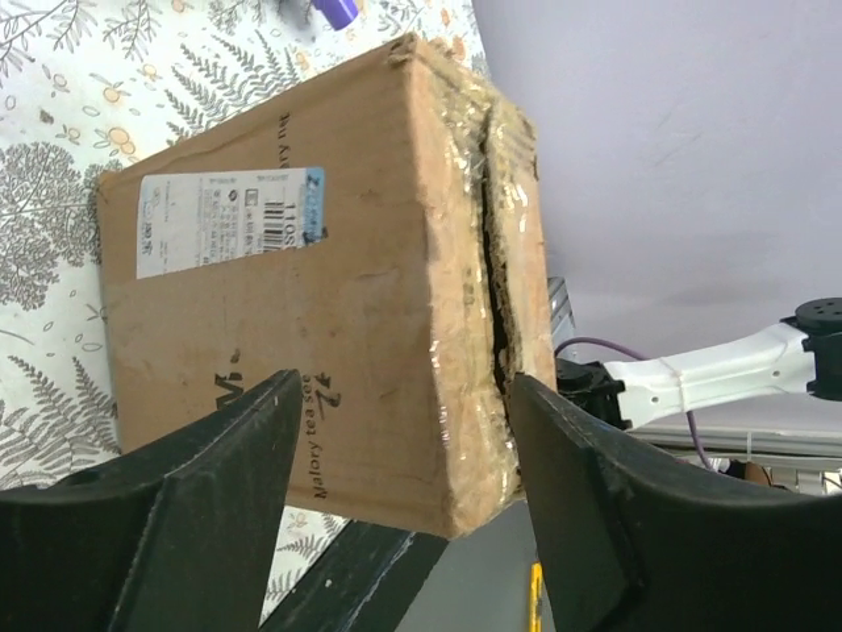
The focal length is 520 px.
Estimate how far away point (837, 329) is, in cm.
49.0
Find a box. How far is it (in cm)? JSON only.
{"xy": [363, 207], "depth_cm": 17.3}
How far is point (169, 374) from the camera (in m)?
0.249
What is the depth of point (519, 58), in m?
0.721
